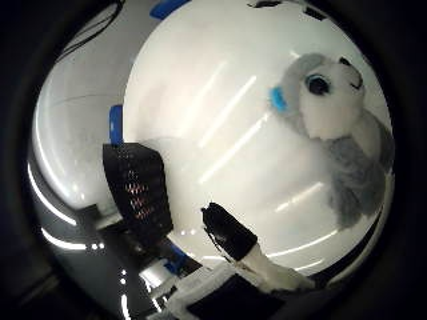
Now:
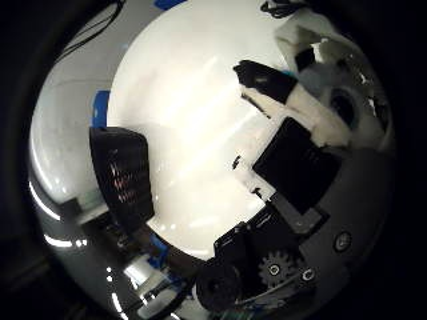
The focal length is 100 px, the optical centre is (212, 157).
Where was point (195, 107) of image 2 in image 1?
[210, 118]
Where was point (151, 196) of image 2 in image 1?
[169, 211]
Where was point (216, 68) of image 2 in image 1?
[230, 69]
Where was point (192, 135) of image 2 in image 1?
[210, 151]
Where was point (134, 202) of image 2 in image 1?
[151, 219]
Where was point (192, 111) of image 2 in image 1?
[207, 123]
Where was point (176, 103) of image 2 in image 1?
[188, 114]
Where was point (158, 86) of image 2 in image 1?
[166, 96]
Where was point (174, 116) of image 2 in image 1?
[187, 130]
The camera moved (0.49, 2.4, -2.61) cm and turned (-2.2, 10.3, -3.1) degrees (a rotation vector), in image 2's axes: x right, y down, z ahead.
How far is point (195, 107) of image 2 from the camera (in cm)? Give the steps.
Match in image 1: (210, 118)
Lens distortion: small
With the camera's turn undone = (210, 118) rotated by (2.2, -10.3, 3.1) degrees = (194, 112)
Disparity in y = 112 − 107 = 5 px, too small to triangulate
Depth ≈ 16.1 cm
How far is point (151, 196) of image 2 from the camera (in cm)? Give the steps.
Match in image 1: (169, 211)
Lens distortion: too large to triangulate
Depth ≈ 29.2 cm
